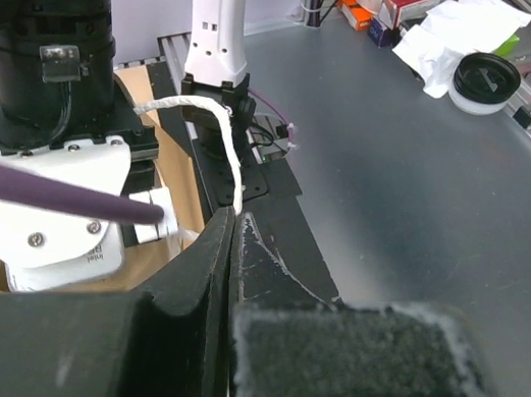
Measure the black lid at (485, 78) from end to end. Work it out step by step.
True size ≈ 9.0 cm
Endpoints: (459, 65), (513, 92)
Apparent size = √((513 - 459)² + (92 - 65)²) = 60 px
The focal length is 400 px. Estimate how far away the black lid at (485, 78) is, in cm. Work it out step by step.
Depth = focal length × true size / apparent size = 400 × 9.0 / 60 = 60.0 cm
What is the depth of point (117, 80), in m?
0.24
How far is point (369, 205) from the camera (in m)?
0.54
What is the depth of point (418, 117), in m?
0.64
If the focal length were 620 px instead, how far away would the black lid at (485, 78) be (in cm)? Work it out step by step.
Depth = focal length × true size / apparent size = 620 × 9.0 / 60 = 93.0 cm
